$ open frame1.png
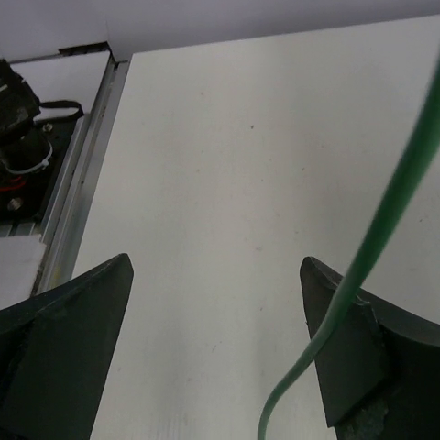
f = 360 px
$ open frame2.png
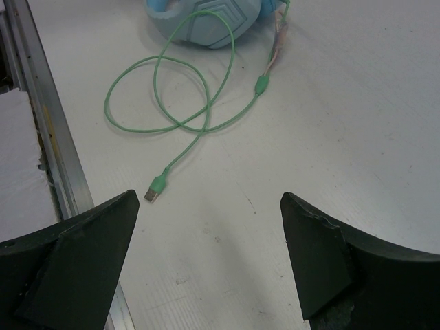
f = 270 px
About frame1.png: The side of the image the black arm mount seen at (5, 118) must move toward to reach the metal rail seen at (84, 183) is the right.
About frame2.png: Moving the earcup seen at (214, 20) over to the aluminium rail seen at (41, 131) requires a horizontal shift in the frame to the left.
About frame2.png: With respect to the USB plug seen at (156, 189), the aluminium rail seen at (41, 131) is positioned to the left in the frame.
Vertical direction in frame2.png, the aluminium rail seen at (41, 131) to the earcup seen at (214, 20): up.
